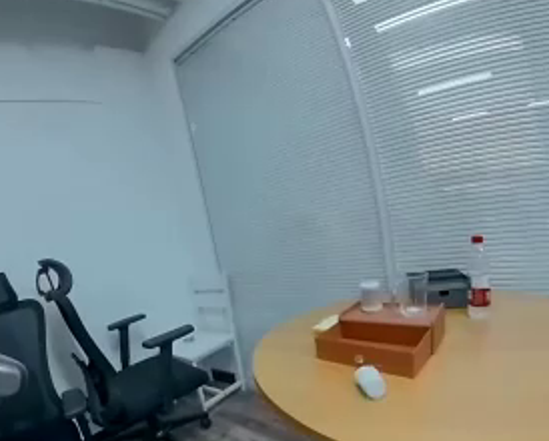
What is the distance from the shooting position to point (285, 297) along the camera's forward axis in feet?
5.55

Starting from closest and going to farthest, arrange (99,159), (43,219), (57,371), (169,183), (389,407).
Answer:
(389,407) → (57,371) → (43,219) → (99,159) → (169,183)

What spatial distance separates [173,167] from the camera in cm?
209.8

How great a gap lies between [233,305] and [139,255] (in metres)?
0.70

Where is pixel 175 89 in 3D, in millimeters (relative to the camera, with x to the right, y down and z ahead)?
(-644, -937, 2035)

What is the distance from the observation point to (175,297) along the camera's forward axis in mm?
1892

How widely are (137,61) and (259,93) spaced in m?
1.14

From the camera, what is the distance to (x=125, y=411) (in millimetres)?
990

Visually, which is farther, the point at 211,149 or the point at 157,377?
the point at 211,149

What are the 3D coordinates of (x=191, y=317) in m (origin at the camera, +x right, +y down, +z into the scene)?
(-0.570, 0.669, 1.971)

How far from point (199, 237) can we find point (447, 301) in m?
1.53

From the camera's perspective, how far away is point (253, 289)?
182.2 centimetres

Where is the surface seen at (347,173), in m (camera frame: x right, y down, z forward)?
(0.338, -0.221, 1.465)

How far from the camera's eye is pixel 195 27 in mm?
1894

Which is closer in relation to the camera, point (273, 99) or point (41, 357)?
point (41, 357)

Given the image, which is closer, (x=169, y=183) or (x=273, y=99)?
(x=273, y=99)

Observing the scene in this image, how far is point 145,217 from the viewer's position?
6.070 feet

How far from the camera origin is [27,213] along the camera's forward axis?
4.225 ft

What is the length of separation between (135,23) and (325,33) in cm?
167.9

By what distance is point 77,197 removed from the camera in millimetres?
1529

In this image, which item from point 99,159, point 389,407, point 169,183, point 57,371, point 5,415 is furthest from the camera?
point 169,183

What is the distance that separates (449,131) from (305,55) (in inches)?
29.96

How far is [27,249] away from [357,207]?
5.477 feet
